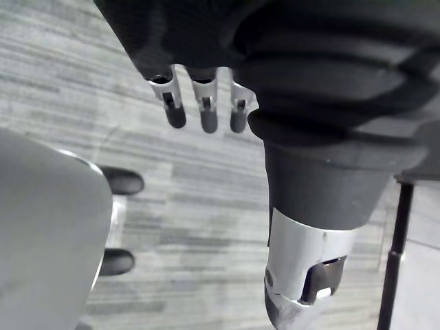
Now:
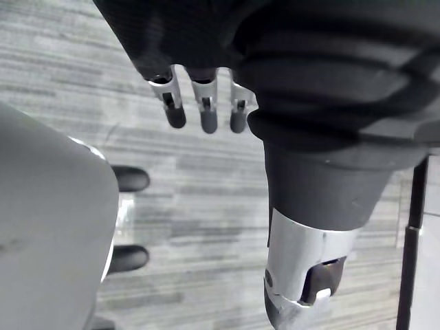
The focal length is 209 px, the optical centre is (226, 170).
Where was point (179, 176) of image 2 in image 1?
[174, 183]
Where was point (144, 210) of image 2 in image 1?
[135, 215]
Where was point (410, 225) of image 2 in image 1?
[393, 250]
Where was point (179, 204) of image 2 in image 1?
[171, 211]
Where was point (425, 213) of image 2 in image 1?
[407, 240]
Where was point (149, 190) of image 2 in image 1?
[142, 195]
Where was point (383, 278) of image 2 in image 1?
[364, 300]
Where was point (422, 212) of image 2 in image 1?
[405, 238]
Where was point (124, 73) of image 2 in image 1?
[130, 78]
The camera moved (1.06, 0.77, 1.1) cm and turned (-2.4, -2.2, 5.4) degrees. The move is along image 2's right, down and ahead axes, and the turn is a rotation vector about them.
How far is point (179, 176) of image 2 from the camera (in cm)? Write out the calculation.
Same point in image 1: (174, 183)
Lens distortion: small
Without the rotation = (174, 183) rotated by (2.4, 2.2, -5.4) degrees = (184, 179)
Disparity in x = 184 - 179 = 5 px, too small to triangulate
Depth by eye: about 61.6 cm
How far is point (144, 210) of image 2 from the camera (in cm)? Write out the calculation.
Same point in image 1: (135, 215)
Lens distortion: small
Without the rotation = (135, 215) rotated by (2.4, 2.2, -5.4) degrees = (149, 213)
Disparity in x = 149 - 144 = 5 px, too small to triangulate
Depth by eye: about 58.9 cm
